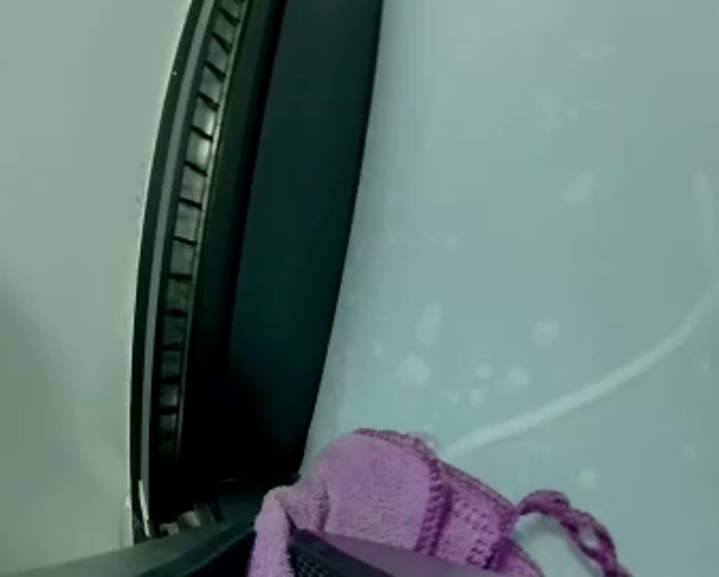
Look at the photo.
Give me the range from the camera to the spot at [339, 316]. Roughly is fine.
approx. 16 centimeters
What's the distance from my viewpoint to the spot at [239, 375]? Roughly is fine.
approx. 13 centimeters
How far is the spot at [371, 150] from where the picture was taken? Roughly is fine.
approx. 16 centimeters
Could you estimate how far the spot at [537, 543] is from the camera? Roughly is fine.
approx. 9 centimeters
